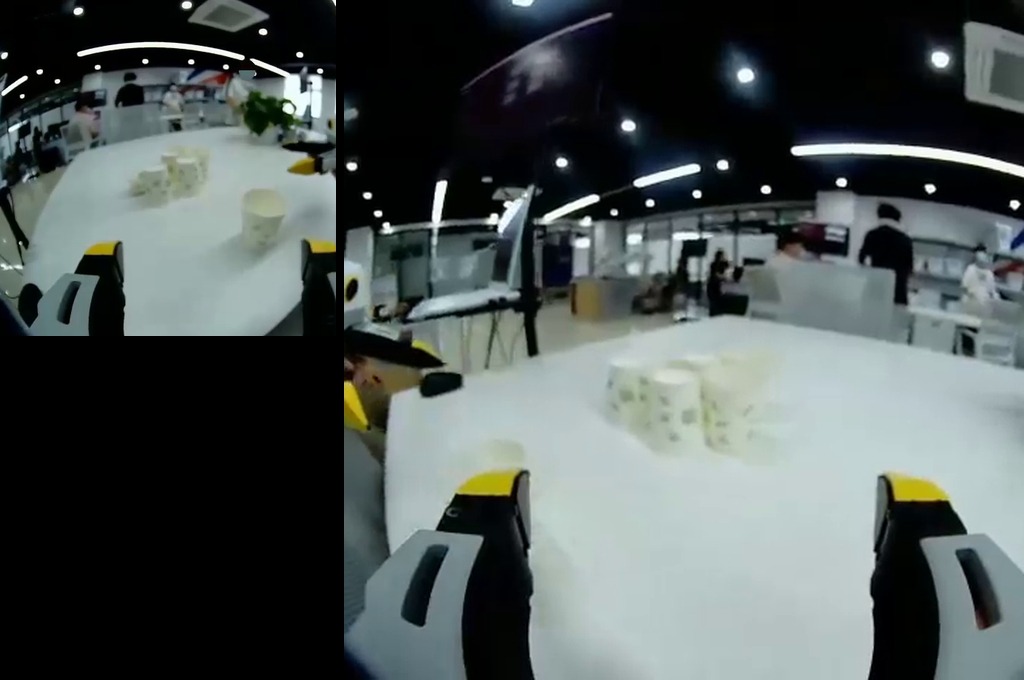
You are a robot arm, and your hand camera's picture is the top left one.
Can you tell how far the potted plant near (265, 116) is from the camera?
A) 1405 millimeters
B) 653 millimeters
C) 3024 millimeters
B)
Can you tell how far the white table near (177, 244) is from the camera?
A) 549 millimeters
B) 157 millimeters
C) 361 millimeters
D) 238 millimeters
D)
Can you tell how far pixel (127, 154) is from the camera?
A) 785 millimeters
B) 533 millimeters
A)
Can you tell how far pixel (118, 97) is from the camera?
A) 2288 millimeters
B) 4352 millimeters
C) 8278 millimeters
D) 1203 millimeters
A)
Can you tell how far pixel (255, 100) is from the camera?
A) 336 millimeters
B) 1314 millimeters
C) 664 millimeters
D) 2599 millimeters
C)
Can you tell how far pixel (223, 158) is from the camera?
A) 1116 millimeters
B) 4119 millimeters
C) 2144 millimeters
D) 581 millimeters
D)
